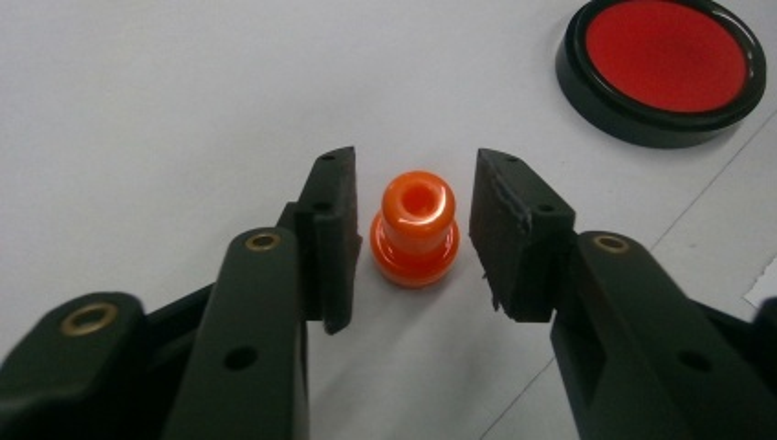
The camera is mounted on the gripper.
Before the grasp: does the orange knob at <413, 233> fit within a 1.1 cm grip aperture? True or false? false
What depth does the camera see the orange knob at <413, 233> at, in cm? 9 cm
